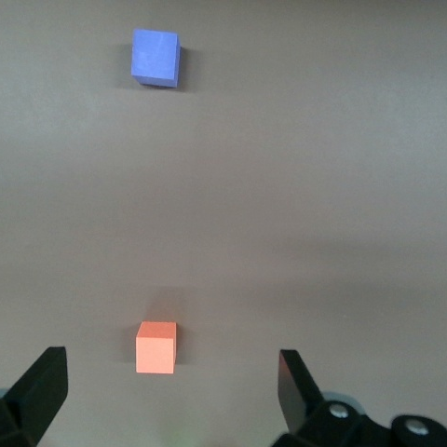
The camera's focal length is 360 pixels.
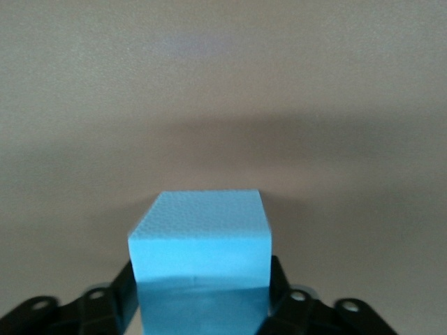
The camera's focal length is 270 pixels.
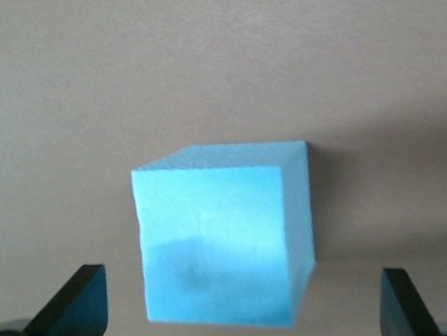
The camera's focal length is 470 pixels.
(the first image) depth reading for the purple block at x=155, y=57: 0.49m.
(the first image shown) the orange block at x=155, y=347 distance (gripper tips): 0.44m.
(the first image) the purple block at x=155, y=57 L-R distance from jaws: Left: 0.05m.
